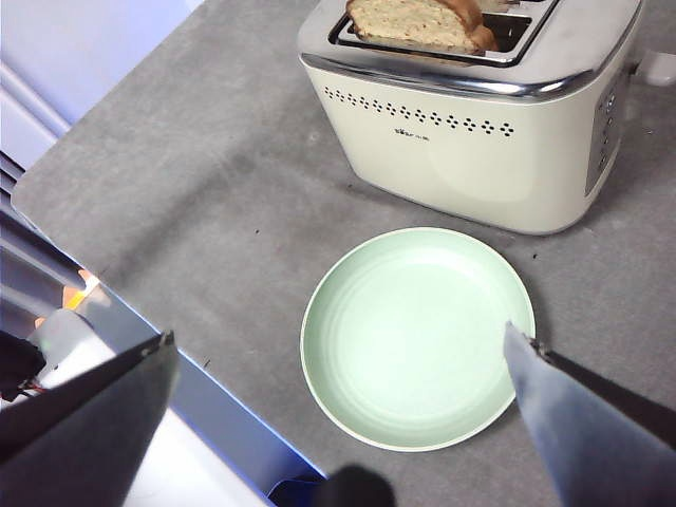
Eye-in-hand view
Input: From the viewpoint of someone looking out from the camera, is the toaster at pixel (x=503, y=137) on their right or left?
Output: right
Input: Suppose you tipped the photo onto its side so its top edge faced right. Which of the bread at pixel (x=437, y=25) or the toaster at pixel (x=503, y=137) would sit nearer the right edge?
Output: the bread
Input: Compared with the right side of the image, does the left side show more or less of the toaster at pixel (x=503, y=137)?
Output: less
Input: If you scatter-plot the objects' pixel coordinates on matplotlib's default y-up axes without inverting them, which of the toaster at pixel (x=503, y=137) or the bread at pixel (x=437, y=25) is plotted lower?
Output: the bread
